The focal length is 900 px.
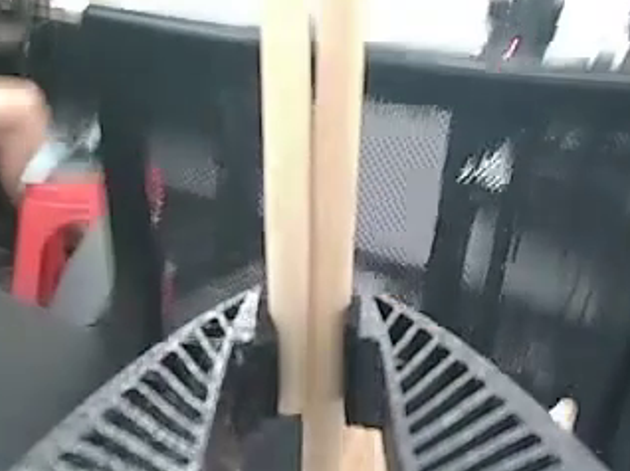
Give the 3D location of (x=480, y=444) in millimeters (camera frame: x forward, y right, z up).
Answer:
(97, 18, -22)

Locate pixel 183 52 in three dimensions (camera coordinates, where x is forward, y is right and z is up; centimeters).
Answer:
(47.7, -7.0, 9.8)

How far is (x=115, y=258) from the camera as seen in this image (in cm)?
61.4

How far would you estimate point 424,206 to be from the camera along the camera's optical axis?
1.747 feet

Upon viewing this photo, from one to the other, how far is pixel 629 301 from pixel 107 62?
0.372 metres

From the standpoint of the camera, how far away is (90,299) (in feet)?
2.528

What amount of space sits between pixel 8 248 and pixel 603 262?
74.52 inches

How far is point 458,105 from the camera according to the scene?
1.533 feet

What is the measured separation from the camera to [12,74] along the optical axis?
7.319 feet

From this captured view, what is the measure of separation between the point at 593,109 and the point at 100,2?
27.0 centimetres

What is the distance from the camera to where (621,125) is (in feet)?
1.586

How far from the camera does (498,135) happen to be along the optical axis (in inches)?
19.09

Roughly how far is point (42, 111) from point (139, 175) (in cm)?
152.2

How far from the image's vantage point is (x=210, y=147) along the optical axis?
1.741 feet

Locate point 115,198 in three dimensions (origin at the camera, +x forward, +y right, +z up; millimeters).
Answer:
(581, -127, 24)

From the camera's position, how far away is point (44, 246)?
6.054ft

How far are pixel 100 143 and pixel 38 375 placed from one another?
0.462 ft

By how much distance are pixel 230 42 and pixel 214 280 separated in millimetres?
202
